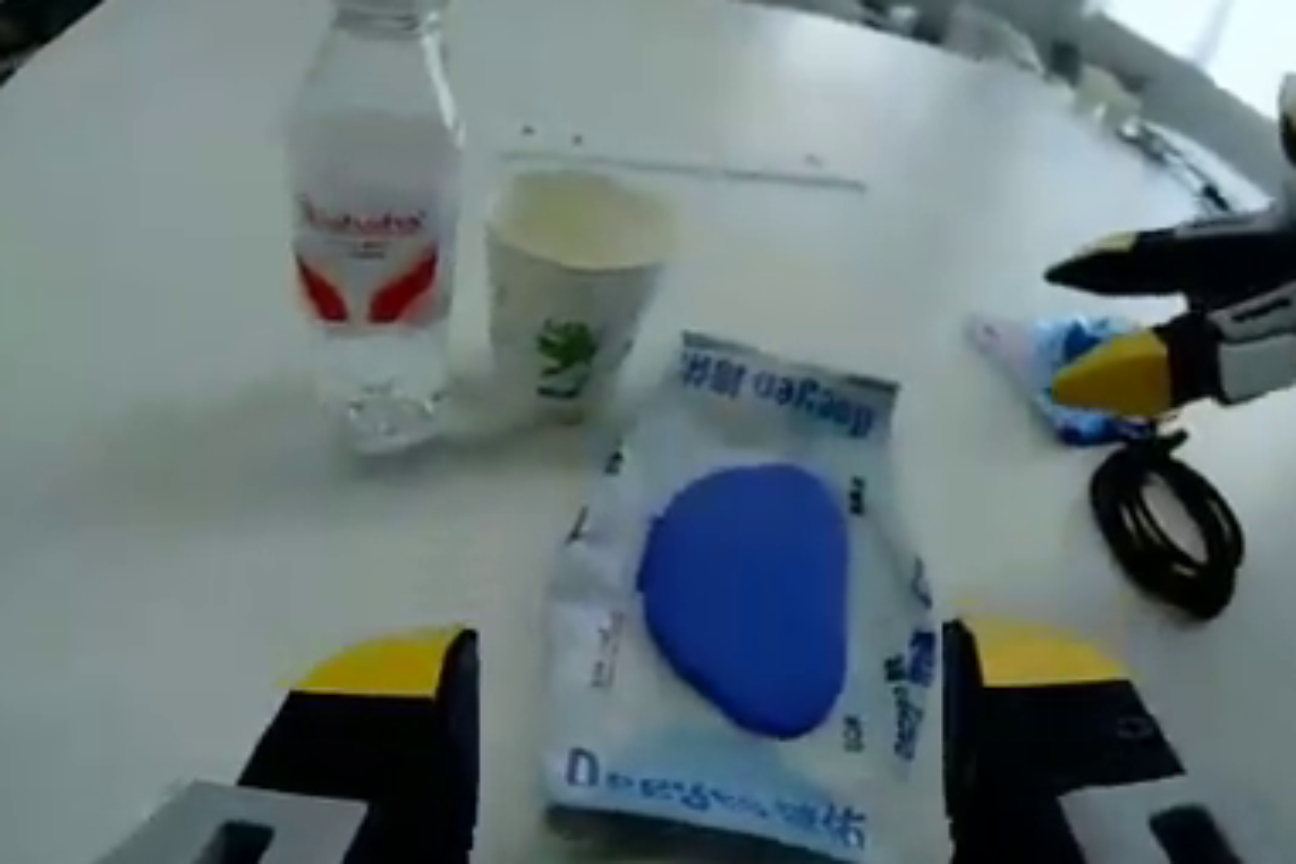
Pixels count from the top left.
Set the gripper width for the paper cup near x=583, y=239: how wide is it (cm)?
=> about 5.7 centimeters
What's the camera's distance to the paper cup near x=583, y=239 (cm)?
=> about 27.7 centimeters
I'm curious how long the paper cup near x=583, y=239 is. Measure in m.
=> about 0.098 meters
